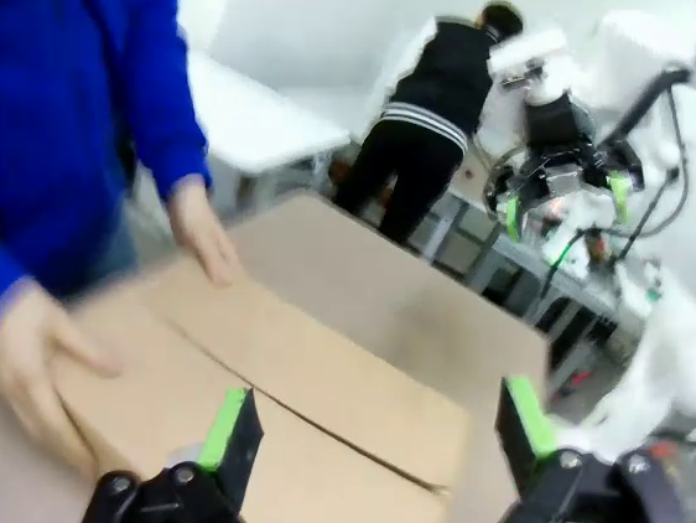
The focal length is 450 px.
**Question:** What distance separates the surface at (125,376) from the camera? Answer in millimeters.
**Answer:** That's 326 millimeters.

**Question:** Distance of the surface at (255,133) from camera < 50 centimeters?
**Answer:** No

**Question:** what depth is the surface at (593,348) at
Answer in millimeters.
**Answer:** About 1640 millimeters from the camera.

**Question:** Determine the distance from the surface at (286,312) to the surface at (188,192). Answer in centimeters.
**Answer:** Best guess: 17.7 centimeters.

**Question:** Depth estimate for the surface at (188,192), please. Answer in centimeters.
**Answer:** 48.5 centimeters.

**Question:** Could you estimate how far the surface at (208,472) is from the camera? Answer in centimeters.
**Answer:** Close to 9.5 centimeters.

